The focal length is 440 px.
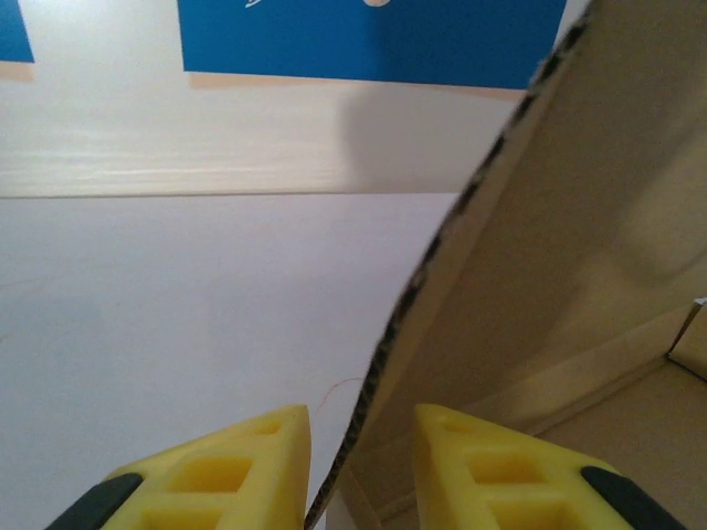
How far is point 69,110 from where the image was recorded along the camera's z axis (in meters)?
0.408

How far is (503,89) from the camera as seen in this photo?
1.722 feet

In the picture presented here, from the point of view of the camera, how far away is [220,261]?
0.370 metres

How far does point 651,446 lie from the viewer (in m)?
0.244

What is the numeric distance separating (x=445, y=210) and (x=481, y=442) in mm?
456

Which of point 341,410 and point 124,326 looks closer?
point 341,410

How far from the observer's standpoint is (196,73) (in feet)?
1.386

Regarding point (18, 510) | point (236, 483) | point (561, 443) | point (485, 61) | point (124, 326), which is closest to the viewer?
point (236, 483)

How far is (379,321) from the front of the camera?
320 millimetres

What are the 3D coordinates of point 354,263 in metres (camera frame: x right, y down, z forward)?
(0.000, -0.001, 0.388)

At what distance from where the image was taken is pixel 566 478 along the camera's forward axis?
61 millimetres

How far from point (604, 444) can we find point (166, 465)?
0.256 m

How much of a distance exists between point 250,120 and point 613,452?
16.70 inches

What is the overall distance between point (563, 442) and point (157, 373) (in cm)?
23.8

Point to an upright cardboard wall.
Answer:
[574, 255]

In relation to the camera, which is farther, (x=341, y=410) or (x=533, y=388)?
(x=341, y=410)

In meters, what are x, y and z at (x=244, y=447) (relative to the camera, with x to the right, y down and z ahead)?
(-0.018, 0.030, 0.072)

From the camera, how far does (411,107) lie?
50.3 centimetres
